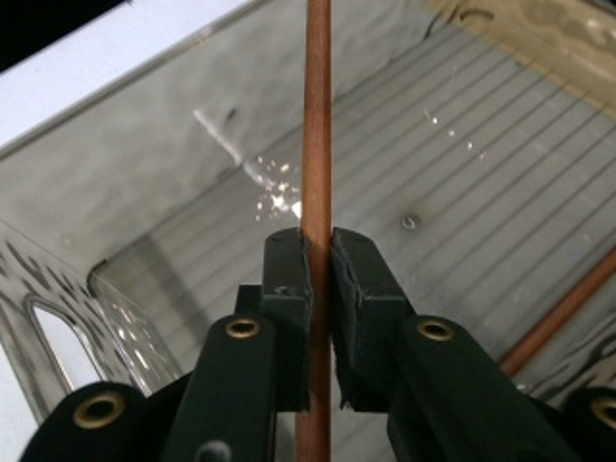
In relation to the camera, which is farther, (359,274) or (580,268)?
(580,268)

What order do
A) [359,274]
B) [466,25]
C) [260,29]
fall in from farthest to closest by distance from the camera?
[466,25] → [260,29] → [359,274]

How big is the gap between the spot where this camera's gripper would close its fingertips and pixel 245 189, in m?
0.092

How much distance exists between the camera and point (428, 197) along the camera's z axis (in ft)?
0.627

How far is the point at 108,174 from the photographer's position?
151mm

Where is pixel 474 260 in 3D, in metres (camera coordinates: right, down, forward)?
(0.068, 0.012, 0.178)

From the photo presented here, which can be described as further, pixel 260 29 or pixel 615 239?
pixel 615 239

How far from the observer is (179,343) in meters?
0.167

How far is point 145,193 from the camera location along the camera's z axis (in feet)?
0.562

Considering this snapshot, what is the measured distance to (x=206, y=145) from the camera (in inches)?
6.97

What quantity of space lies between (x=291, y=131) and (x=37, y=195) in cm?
11.8

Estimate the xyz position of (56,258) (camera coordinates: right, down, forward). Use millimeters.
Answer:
(-100, 11, 157)

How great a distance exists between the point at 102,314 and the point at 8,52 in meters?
0.225

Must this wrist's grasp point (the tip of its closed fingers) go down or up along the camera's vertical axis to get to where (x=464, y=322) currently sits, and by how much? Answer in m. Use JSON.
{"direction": "down", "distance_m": 0.029}

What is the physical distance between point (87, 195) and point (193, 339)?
7.0 centimetres

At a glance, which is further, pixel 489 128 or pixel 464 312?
pixel 489 128

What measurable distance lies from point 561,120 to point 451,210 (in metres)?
0.074

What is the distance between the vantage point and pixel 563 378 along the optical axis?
0.157m

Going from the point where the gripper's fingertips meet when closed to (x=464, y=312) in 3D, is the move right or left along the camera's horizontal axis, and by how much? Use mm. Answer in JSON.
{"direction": "right", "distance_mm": 62}

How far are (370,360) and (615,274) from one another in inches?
5.80

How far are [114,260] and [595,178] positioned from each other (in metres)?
0.216

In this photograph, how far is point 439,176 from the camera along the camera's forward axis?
0.195 metres

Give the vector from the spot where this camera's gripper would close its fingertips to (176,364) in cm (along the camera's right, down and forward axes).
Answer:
(-5.2, 4.7, 5.0)

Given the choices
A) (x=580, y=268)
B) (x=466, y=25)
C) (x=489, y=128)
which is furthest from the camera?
(x=466, y=25)

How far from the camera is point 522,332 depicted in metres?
0.165

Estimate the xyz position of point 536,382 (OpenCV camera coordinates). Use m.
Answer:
(0.081, 0.054, 0.157)

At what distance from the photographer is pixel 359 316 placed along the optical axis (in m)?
0.074
